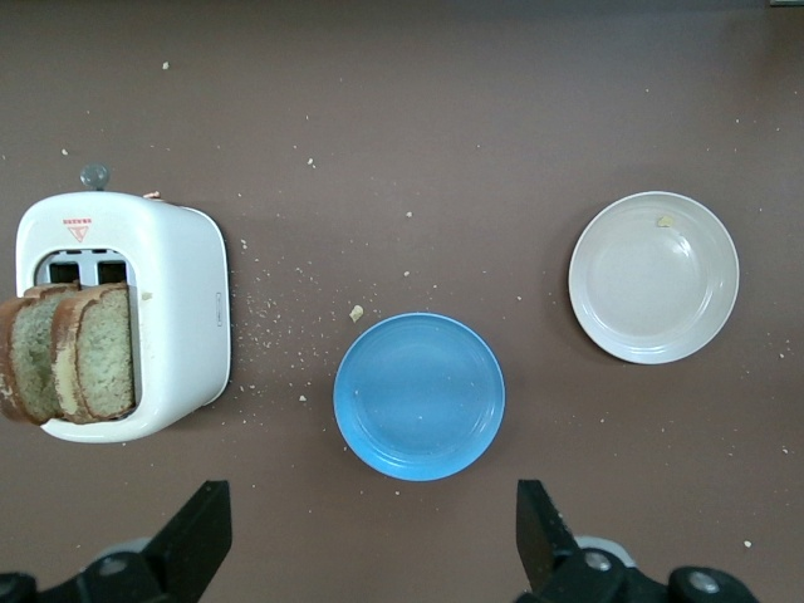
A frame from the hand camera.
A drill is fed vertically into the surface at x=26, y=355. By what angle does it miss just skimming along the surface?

2°

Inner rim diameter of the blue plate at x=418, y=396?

185 mm

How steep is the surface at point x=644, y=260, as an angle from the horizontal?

2°

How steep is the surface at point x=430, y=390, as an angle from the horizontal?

3°

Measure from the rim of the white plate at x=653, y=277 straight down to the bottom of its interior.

14 mm

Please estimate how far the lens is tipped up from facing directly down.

3°

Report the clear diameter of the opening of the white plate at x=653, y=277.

184 mm

